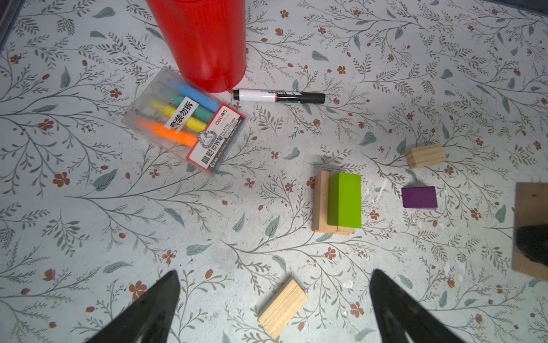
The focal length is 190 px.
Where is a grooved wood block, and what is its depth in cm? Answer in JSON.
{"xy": [280, 310], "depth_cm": 23.6}
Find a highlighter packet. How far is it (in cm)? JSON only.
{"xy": [175, 115], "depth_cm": 26.4}
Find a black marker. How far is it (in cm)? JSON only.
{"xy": [242, 94], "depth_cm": 29.0}
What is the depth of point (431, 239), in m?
0.297
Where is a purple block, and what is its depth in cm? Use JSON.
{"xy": [419, 197], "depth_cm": 29.1}
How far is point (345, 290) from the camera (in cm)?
26.4
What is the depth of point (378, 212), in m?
0.295
